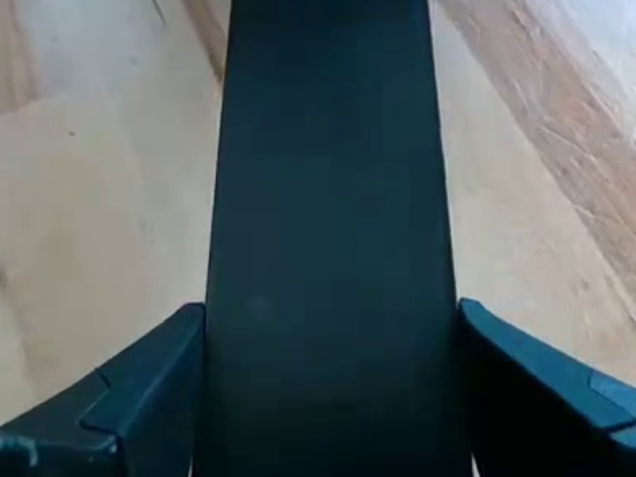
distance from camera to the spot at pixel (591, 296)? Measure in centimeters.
around 16.5 cm
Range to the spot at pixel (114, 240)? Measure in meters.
around 0.169 m
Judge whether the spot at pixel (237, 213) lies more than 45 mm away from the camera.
yes
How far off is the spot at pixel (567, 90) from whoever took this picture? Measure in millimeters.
around 189 mm
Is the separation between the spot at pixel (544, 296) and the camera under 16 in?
yes
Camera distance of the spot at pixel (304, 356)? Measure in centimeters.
around 9.3 cm
